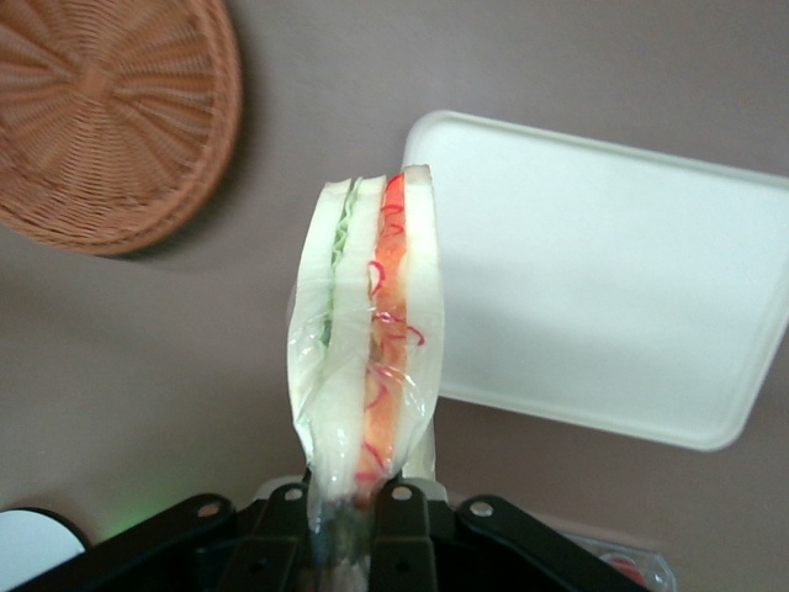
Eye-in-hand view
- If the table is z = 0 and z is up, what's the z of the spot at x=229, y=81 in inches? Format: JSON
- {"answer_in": 2.4}
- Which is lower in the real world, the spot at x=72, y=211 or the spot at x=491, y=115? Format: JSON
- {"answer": "spot at x=491, y=115"}
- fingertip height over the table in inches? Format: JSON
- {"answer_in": 12.5}
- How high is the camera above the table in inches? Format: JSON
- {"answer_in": 18.1}
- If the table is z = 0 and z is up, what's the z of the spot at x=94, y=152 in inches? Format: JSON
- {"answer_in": 0.6}
